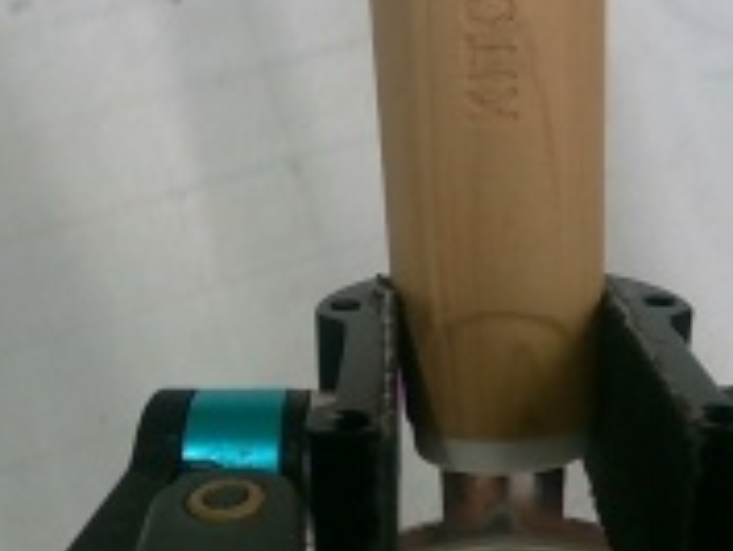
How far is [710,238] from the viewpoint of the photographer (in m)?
0.17

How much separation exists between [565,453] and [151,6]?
12.1cm

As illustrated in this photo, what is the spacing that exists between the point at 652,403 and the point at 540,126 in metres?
0.03

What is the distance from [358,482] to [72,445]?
0.10 metres

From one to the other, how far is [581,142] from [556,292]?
0.054ft

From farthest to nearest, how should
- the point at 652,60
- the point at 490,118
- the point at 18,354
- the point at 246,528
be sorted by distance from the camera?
the point at 652,60 > the point at 18,354 > the point at 490,118 > the point at 246,528

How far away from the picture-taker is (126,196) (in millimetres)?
167

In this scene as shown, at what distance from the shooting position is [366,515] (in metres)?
0.07

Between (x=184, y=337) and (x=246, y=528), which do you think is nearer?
(x=246, y=528)

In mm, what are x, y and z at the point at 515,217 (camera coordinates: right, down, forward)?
(16, -6, 97)

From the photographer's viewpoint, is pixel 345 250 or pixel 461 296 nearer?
pixel 461 296

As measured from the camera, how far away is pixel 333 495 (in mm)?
74

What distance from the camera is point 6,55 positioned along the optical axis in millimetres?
172

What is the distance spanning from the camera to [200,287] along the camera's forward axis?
0.16 m

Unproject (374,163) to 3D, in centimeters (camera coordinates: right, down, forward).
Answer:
(0.2, -2.1, 17.2)

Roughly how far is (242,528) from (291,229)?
107mm

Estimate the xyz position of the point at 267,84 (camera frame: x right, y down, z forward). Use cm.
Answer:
(-1.9, -3.6, 17.5)

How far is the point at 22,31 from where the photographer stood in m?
0.17

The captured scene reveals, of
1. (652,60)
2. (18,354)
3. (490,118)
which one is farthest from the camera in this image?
(652,60)

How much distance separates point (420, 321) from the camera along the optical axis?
0.10 metres

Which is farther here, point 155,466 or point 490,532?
point 490,532

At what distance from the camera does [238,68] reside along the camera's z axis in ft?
0.57
